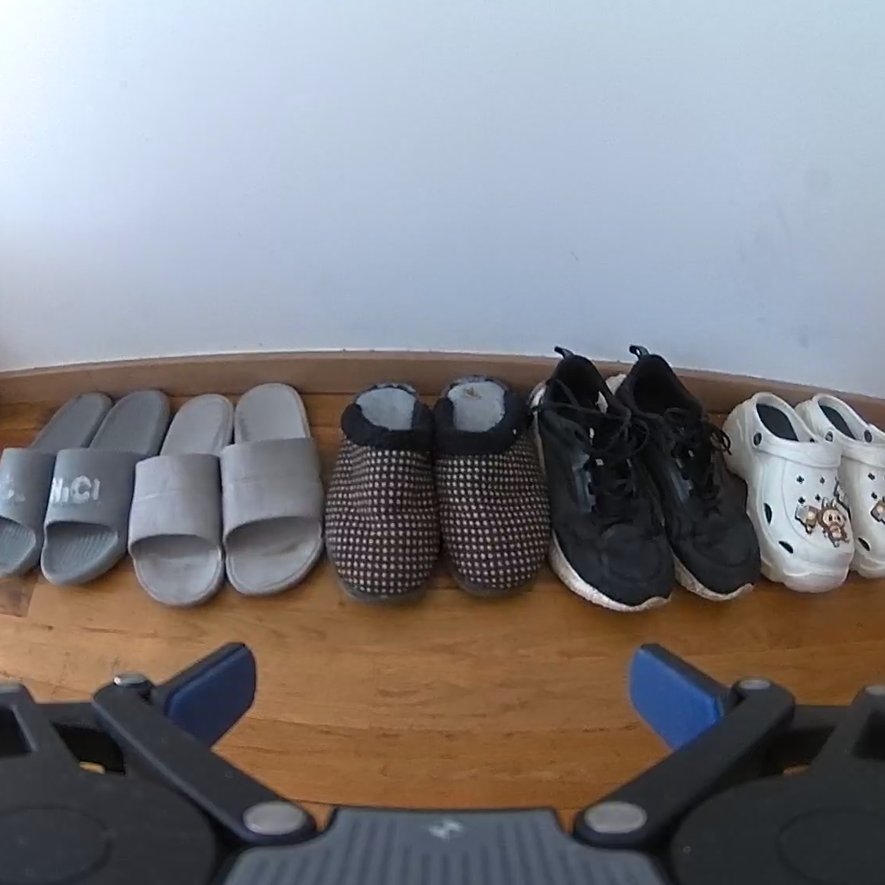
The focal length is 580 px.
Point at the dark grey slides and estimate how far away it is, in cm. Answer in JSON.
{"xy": [56, 490], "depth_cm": 45.6}
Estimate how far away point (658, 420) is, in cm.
48.7
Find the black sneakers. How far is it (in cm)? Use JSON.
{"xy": [642, 482], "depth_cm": 49.8}
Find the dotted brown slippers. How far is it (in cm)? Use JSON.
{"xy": [446, 488], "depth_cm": 47.9}
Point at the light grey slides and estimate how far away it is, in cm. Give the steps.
Position in the image: (229, 497)
Edge pixels: (222, 491), (323, 487)
Apparent span = sqrt((323 - 222)^2 + (491 - 487)^2) = 101 px
Physical span ≈ 9.0 cm
Depth = focal length * physical span / apparent span = 580 * 9.0 / 101 = 51.7 cm
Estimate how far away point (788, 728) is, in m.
0.080
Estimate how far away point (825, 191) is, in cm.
41.5
